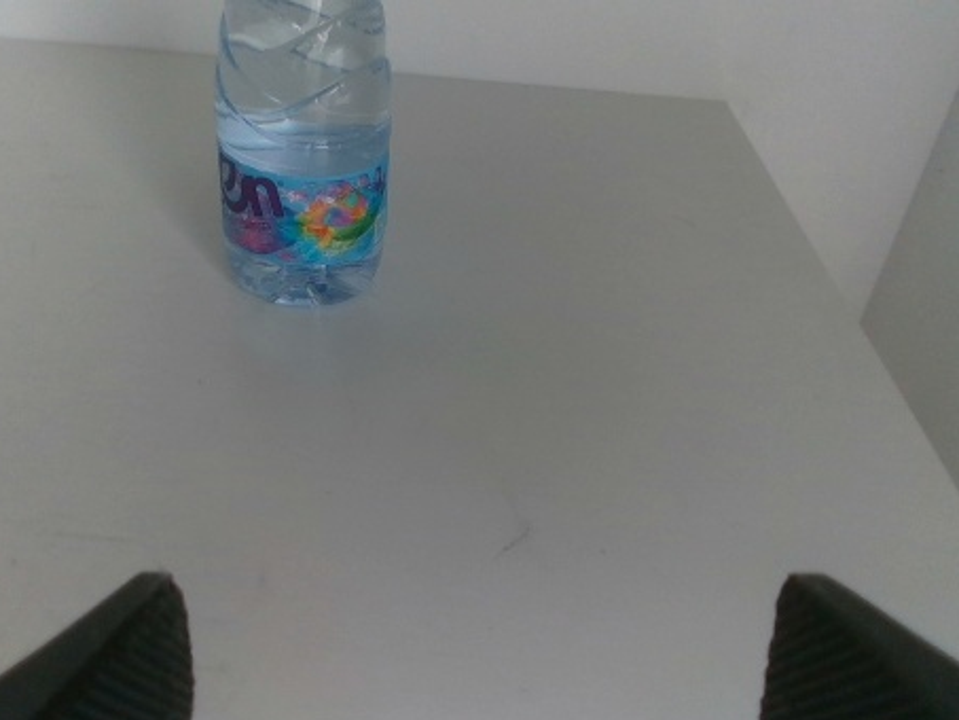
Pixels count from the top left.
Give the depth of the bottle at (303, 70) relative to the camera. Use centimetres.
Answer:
~32.6cm.
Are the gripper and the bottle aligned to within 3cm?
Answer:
Nope.
